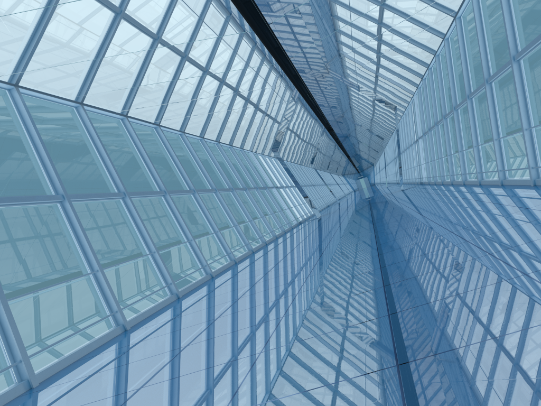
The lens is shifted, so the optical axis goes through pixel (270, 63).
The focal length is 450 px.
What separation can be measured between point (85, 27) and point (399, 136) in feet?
69.2

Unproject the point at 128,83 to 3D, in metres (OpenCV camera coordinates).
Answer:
(-2.85, 0.40, 8.94)

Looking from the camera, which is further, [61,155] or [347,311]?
[61,155]

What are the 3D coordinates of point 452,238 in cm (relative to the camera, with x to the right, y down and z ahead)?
(221, 213, 544)

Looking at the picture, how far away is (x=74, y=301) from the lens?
36275 mm

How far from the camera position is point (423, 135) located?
855 inches

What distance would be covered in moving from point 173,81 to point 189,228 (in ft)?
75.8

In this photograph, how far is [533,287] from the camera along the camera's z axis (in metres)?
2.86

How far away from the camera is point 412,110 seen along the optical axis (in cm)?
2453

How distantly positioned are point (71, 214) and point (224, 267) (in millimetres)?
5434

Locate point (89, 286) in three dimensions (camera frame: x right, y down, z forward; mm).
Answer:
(-14381, 17733, 35550)

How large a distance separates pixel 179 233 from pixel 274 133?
1530 centimetres

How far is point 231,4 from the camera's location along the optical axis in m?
5.84

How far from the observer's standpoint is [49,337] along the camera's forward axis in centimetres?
3700

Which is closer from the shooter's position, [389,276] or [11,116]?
[389,276]

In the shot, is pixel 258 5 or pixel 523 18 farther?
pixel 523 18

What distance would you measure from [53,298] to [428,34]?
128 feet

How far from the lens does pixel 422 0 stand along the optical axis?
32.1 feet

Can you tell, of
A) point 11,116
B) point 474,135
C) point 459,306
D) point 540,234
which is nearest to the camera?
point 459,306

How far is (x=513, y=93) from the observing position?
82.5 feet

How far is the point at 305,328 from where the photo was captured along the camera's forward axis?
3.64 metres

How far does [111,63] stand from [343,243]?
5.50 meters

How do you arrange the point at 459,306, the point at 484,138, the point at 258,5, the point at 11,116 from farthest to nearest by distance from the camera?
1. the point at 11,116
2. the point at 484,138
3. the point at 258,5
4. the point at 459,306
